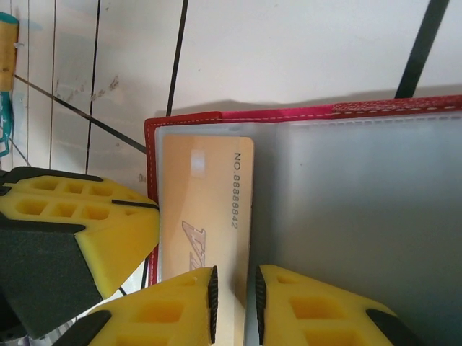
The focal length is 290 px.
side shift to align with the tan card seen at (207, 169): 0.011 m to the left.
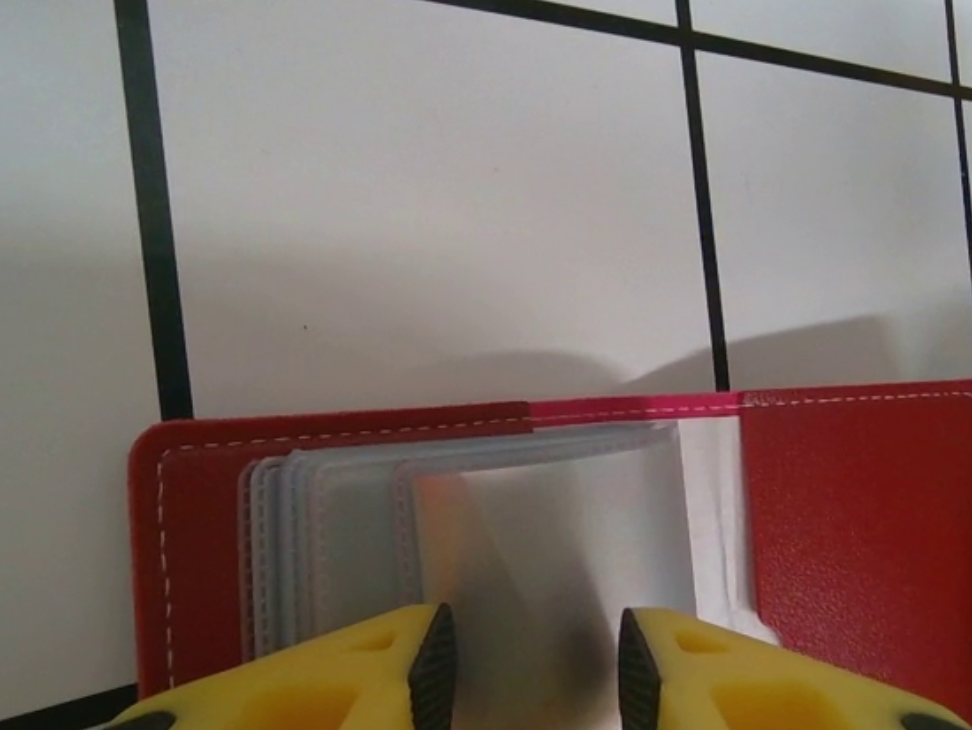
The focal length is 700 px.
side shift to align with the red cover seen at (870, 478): 0.062 m to the right.
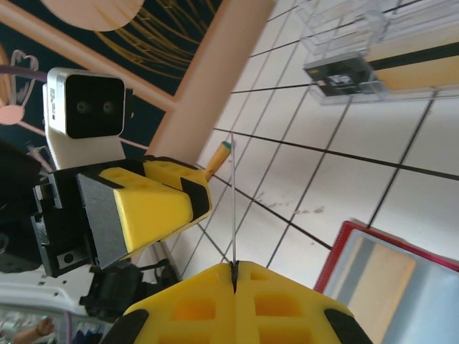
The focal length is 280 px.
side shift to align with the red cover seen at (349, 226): 0.115 m to the right.
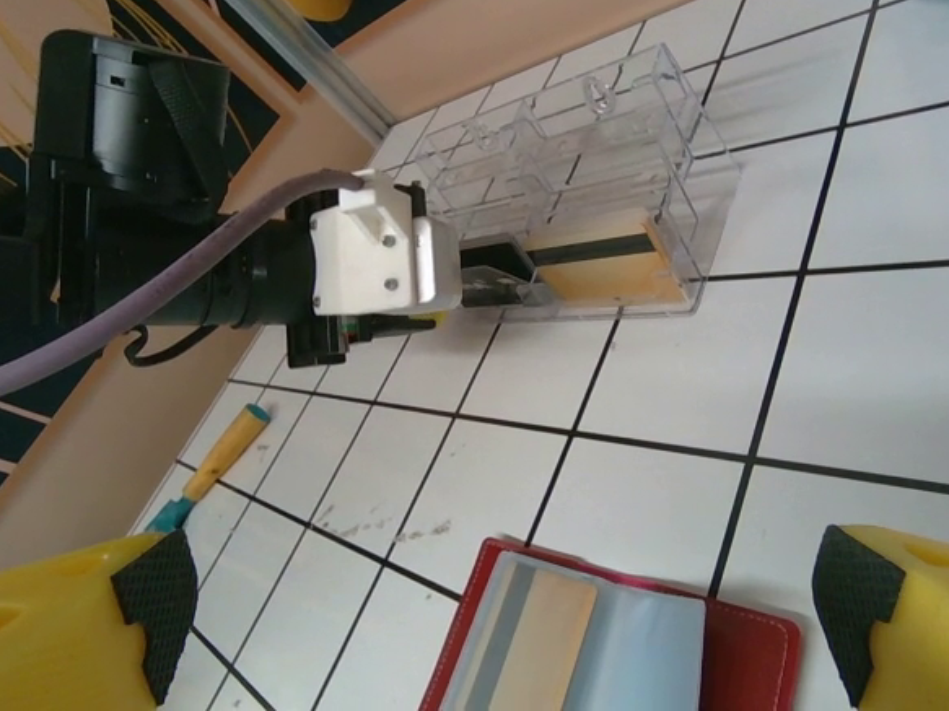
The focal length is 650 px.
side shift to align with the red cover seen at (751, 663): 0.091 m to the right.
